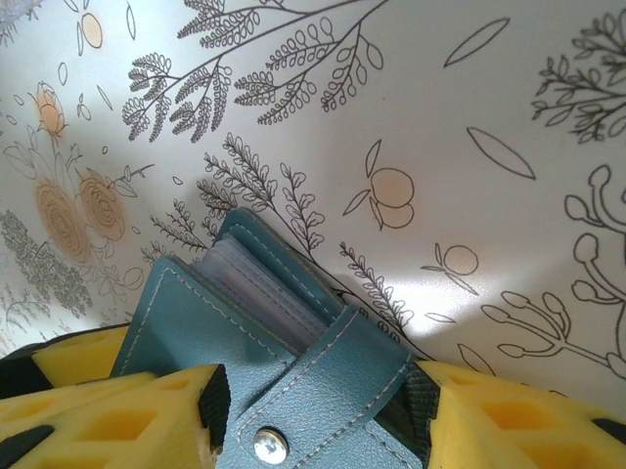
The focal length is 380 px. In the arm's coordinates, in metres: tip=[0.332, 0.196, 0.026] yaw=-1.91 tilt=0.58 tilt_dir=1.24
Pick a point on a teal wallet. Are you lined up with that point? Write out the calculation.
Teal wallet: pixel (329, 403)
Where the gripper would land: (320, 379)
Gap right in the picture ≈ 0.004 m
Gap up in the picture ≈ -0.002 m
Picture right, in the arm's axes = (cos(yaw), sin(yaw)) = (cos(-1.91), sin(-1.91)) = (-0.333, -0.943)
Picture up, in the arm's axes = (-sin(yaw), cos(yaw)) = (0.943, -0.333)
Move = gap right × picture right + gap up × picture up = 0.004 × (-0.333, -0.943) + (-0.002) × (0.943, -0.333) = (-0.003, -0.003) m
New position = tip + move = (0.332, 0.196) + (-0.003, -0.003) = (0.329, 0.193) m
Length of the move = √((-0.003)² + (-0.003)²) = 0.004 m
Lined up (within 0.02 m)? 0.004 < 0.02, so yes
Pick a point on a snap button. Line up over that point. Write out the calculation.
Snap button: pixel (270, 445)
Where the gripper would land: (320, 379)
Gap right in the picture ≈ -0.009 m
Gap up in the picture ≈ -0.019 m
Picture right, in the arm's axes = (cos(yaw), sin(yaw)) = (cos(-1.91), sin(-1.91)) = (-0.333, -0.943)
Picture up, in the arm's axes = (-sin(yaw), cos(yaw)) = (0.943, -0.333)
Move = gap right × picture right + gap up × picture up = -0.009 × (-0.333, -0.943) + (-0.019) × (0.943, -0.333) = (-0.015, 0.015) m
New position = tip + move = (0.332, 0.196) + (-0.015, 0.015) = (0.317, 0.211) m
Length of the move = √((-0.015)² + 0.015²) = 0.021 m
Lined up already (within 0.02 m)? 0.021 ≥ 0.02, so no
